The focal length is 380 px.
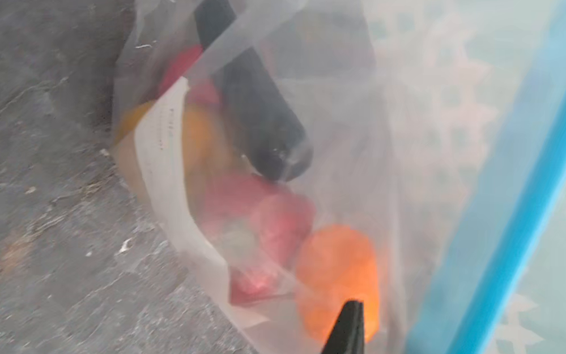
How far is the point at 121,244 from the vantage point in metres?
0.30

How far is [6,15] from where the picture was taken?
0.26 metres

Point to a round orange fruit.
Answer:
[340,272]

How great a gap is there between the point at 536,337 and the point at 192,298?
0.55 metres

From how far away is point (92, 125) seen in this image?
0.29 m

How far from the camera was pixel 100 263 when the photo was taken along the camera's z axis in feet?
0.97

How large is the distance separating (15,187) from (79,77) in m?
0.07

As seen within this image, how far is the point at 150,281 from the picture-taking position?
1.042 ft

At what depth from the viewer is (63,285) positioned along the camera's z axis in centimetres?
28.4

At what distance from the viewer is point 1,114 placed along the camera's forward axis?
0.26m

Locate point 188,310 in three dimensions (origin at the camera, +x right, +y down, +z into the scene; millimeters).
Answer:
(-63, 89, 337)

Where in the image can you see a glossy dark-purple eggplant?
(255, 106)

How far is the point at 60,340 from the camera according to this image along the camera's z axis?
28.4 cm

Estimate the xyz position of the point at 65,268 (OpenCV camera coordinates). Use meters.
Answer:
(-0.121, 0.046, 0.284)
